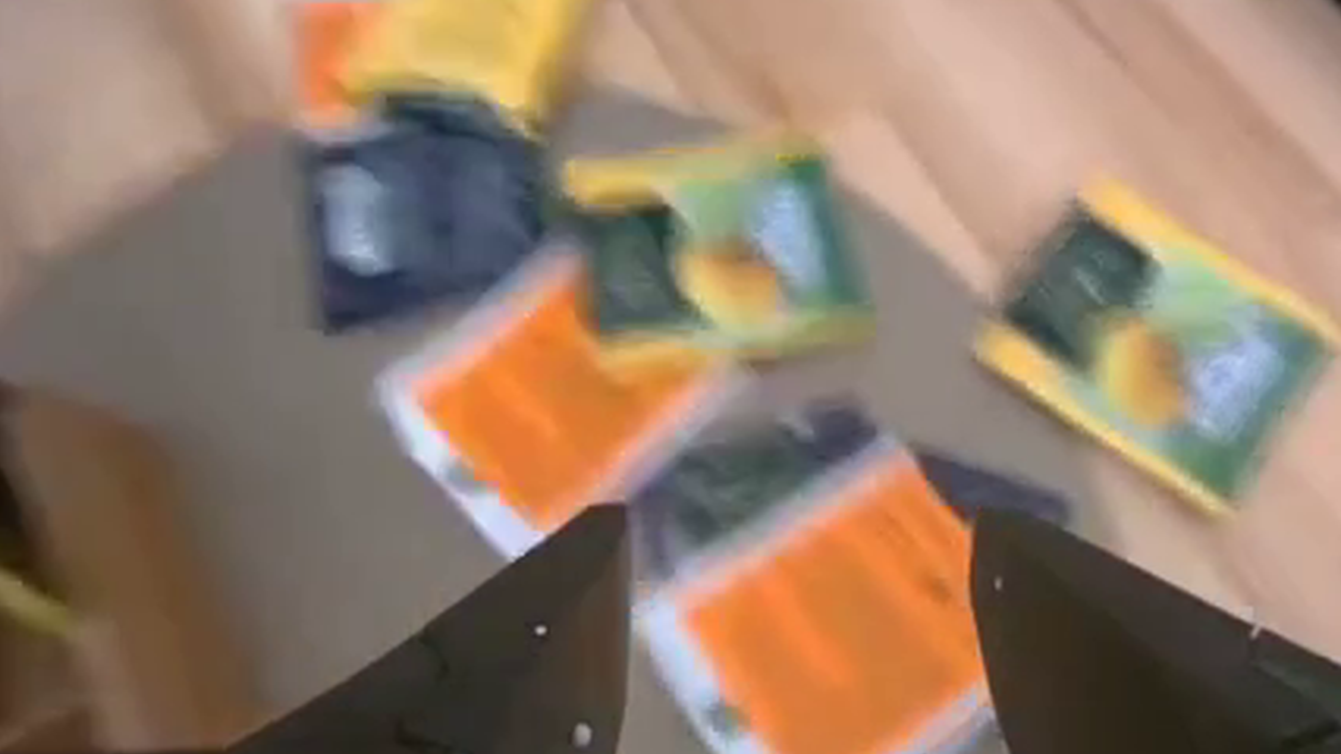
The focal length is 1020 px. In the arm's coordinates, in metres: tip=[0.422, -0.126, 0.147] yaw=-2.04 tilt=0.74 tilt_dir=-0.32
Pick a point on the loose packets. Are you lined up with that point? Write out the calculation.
Loose packets: at (802, 714)
Where the gripper would land if it went straight down: (841, 663)
Offset right in the image ≈ -0.009 m
Offset up in the image ≈ -0.011 m
Image right, in the arm's axes = (cos(yaw), sin(yaw)) = (cos(-2.04), sin(-2.04)) = (-0.452, -0.892)
Image up, in the arm's axes = (-sin(yaw), cos(yaw)) = (0.892, -0.452)
Move = offset right · image right + offset up · image up = -0.009 · (-0.452, -0.892) + (-0.011) · (0.892, -0.452) = (-0.006, 0.013) m
New position = tip + move = (0.422, -0.126) + (-0.006, 0.013) = (0.416, -0.113) m
Distance to move = √((-0.006)² + 0.013²) = 0.014 m
Lined up (within 0.02 m)? 0.014 < 0.02, so yes
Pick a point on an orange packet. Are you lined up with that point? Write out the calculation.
Orange packet: at (818, 626)
Where the gripper would land if it went straight down: (841, 663)
Offset right in the image ≈ -0.004 m
Offset up in the image ≈ 0.008 m
Image right, in the arm's axes = (cos(yaw), sin(yaw)) = (cos(-2.04), sin(-2.04)) = (-0.452, -0.892)
Image up, in the arm's axes = (-sin(yaw), cos(yaw)) = (0.892, -0.452)
Move = offset right · image right + offset up · image up = -0.004 · (-0.452, -0.892) + 0.008 · (0.892, -0.452) = (0.009, 0.000) m
New position = tip + move = (0.422, -0.126) + (0.009, 0.000) = (0.431, -0.126) m
Distance to move = √(0.009² + 0.000²) = 0.009 m
Lined up (within 0.02 m)? 0.009 < 0.02, so yes
